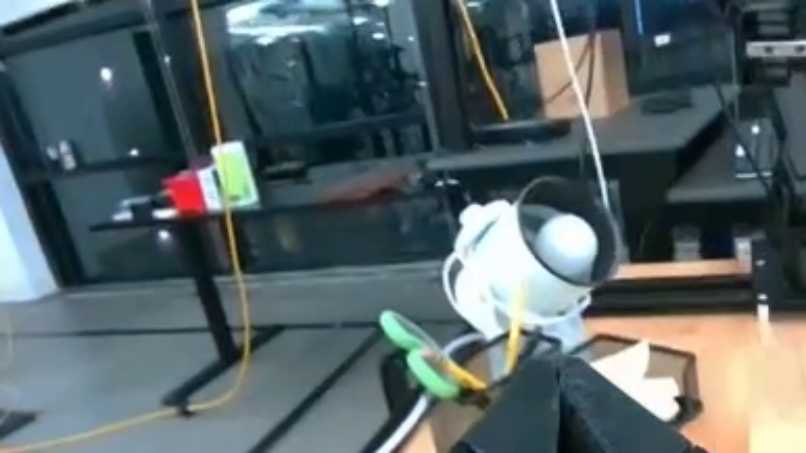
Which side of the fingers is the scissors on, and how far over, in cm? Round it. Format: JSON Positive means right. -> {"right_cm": -4}
